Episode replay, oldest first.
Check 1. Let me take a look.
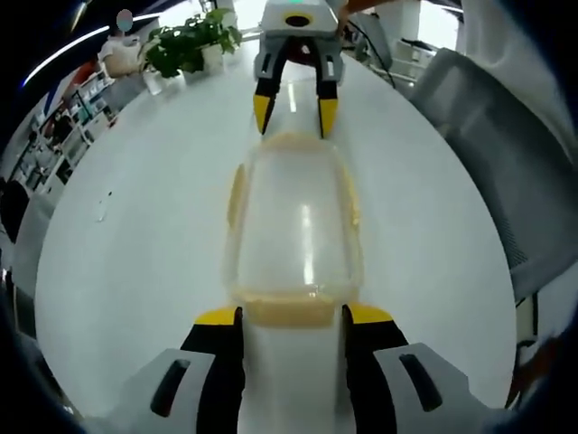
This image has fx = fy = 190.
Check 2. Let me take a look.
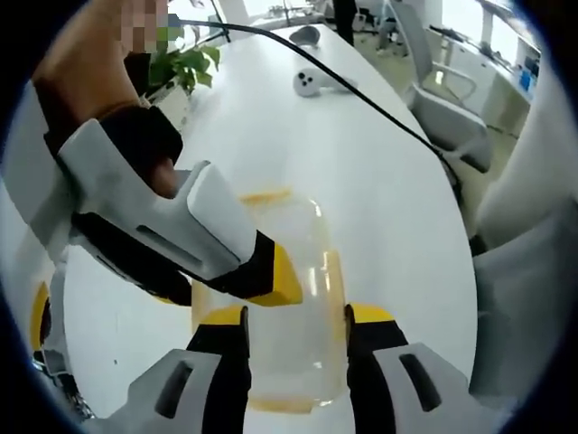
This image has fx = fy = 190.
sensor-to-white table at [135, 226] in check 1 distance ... 180 mm
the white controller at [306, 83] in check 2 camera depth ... 318 mm
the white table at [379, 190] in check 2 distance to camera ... 222 mm
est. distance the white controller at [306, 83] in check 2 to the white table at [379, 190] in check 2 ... 267 mm
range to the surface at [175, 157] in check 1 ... 238 mm
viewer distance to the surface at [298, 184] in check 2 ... 246 mm
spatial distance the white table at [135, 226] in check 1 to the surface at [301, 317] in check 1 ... 219 mm
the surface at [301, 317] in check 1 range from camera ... 127 mm
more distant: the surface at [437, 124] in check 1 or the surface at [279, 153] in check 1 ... the surface at [437, 124] in check 1
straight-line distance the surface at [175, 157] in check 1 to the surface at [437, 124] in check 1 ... 474 mm
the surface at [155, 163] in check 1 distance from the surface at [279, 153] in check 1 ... 206 mm
